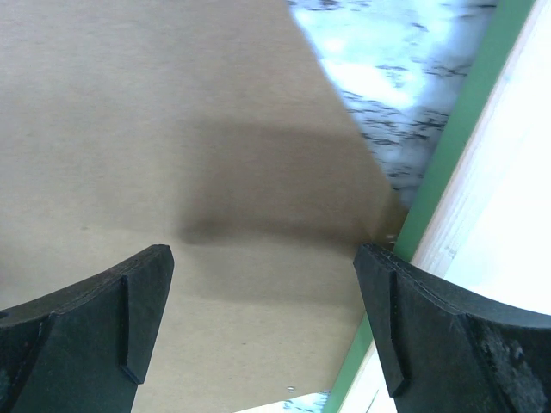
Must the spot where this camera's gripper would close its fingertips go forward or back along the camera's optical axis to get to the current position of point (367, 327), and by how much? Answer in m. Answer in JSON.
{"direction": "forward", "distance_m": 0.027}

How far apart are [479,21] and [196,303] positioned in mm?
179

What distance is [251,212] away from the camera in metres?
0.15

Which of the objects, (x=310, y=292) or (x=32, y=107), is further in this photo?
(x=310, y=292)

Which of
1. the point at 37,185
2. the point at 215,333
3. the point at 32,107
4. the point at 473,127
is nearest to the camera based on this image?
the point at 473,127

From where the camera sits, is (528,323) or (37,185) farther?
(37,185)

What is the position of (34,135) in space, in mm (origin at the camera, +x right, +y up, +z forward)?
(-106, 32, 145)

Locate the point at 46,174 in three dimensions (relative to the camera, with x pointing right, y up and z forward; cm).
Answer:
(-10.7, 1.6, 15.5)

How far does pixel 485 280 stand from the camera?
0.15 metres

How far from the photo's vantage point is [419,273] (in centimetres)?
10.5

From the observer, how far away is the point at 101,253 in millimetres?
178

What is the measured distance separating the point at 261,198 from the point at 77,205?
9.1 cm

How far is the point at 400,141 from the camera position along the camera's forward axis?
0.422 ft

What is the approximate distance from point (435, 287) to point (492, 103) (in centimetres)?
6.2

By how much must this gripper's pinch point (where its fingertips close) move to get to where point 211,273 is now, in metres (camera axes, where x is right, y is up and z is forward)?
(-0.029, -0.014, 0.028)

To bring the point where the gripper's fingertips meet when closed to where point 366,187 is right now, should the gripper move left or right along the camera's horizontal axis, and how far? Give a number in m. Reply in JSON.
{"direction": "right", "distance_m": 0.043}

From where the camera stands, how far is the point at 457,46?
110 millimetres

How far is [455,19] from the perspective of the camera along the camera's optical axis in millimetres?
106

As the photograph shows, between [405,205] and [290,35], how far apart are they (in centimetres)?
8.1

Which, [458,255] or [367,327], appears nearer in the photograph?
[458,255]

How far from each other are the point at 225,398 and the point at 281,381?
51 millimetres

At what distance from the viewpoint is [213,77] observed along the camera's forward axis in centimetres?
12.3

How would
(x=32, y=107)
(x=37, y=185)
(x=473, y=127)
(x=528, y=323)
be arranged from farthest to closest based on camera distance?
1. (x=37, y=185)
2. (x=32, y=107)
3. (x=473, y=127)
4. (x=528, y=323)

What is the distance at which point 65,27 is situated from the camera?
120 mm

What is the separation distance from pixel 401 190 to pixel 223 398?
0.20m

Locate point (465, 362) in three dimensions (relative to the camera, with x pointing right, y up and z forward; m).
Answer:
(0.037, -0.030, 0.066)

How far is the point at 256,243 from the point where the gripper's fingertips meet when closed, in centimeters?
1.4
